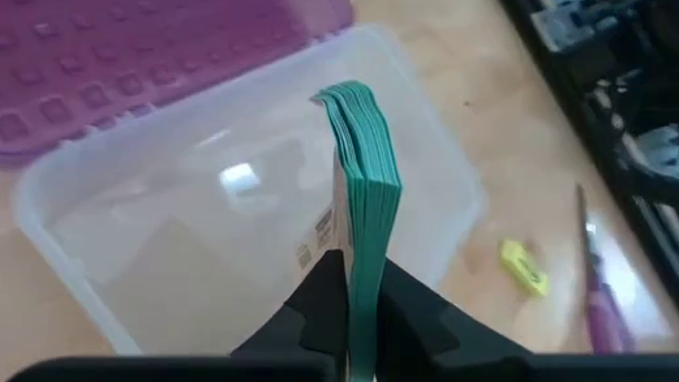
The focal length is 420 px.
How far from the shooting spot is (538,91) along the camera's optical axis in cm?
47.9

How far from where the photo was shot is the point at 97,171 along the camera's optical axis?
152 millimetres

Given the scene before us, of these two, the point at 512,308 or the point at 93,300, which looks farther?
the point at 512,308

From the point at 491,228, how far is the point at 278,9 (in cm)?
22.0

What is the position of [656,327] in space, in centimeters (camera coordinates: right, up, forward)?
(33.1, -14.4, 45.3)

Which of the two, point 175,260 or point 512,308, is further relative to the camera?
point 512,308

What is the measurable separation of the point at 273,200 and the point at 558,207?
0.314 m

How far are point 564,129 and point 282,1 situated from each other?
365mm

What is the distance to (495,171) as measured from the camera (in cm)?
36.2

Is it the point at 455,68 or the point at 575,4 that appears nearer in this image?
the point at 455,68

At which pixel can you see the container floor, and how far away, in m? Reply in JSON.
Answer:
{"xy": [198, 240], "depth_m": 0.180}

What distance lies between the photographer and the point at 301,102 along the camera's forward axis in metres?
0.246

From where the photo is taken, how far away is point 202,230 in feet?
0.598

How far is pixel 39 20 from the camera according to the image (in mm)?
168

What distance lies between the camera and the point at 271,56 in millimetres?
244

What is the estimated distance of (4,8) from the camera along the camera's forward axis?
16.1 cm

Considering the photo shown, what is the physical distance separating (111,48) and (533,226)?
33.9 centimetres

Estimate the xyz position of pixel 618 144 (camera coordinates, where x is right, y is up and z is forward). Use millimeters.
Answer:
(317, 53, 495)
